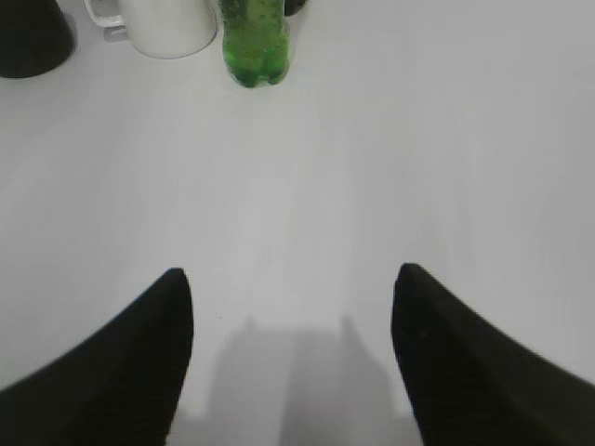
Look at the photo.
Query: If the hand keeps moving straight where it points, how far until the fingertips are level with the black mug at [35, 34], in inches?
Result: 12.6
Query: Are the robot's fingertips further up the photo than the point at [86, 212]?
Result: no
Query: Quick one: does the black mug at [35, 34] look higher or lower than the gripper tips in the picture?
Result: higher
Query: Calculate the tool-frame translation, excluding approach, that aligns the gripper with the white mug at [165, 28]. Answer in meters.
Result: 0.108 to the left and 0.048 up
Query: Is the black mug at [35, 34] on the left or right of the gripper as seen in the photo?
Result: left
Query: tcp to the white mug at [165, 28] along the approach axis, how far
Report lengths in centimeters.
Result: 33.9
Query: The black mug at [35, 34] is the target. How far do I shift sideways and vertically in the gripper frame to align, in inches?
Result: 8.4 to the left and 1.8 up
